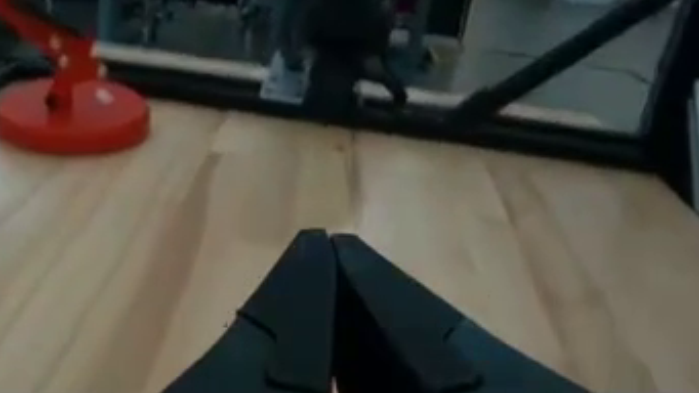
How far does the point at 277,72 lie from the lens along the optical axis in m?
0.791

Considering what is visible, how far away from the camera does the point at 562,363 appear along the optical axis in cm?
43.6

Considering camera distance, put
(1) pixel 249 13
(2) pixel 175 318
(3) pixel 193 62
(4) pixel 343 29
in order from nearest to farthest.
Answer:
(2) pixel 175 318, (4) pixel 343 29, (3) pixel 193 62, (1) pixel 249 13

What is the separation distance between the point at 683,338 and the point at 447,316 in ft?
1.528

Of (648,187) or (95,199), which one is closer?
(95,199)

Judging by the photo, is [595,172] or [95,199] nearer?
[95,199]

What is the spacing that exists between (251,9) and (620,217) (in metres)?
3.070

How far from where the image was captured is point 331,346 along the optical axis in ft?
0.228

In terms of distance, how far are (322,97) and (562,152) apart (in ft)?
0.882

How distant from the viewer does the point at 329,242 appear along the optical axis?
0.339 ft

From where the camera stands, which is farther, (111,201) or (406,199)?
(406,199)

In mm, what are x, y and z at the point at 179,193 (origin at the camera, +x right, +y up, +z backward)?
(-142, 3, -540)

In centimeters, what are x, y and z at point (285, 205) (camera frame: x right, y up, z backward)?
(-5.5, -0.7, -55.4)

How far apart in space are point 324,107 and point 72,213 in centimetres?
32.6

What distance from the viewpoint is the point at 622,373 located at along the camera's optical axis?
440 millimetres

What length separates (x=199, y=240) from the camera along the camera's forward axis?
1.591 feet

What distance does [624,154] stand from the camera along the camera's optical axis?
761 mm

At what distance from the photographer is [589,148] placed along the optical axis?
0.758 m

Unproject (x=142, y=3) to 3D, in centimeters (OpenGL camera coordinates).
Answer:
(-103.9, 96.9, -316.4)

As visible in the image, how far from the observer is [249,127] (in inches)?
27.38

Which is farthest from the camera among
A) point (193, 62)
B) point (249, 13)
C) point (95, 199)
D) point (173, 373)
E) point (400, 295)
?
point (249, 13)

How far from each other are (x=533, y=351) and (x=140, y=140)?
0.387 meters

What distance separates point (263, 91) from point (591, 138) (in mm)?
375
